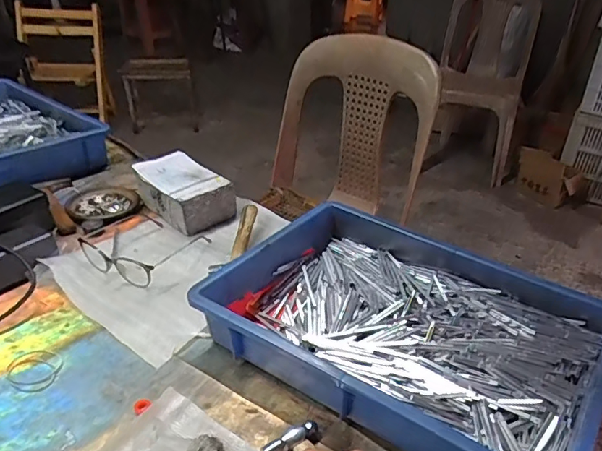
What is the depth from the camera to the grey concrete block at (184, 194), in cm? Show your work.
Edge pixels: (134, 163), (227, 220)
Physical span across the view ~ 18.5 cm
Span in pixels = sqrt((227 - 134)**2 + (220 - 163)**2) = 109 px
Focal length ~ 480 px
Depth = focal length * physical span / span in pixels = 480 * 18.5 / 109 = 81.5 cm
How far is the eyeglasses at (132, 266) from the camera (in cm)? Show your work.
Edge pixels: (77, 239), (211, 242)
Physical span across the view ~ 19.8 cm
Span in pixels = sqrt((211 - 77)**2 + (242 - 239)**2) = 134 px
Depth = focal length * physical span / span in pixels = 480 * 19.8 / 134 = 70.9 cm
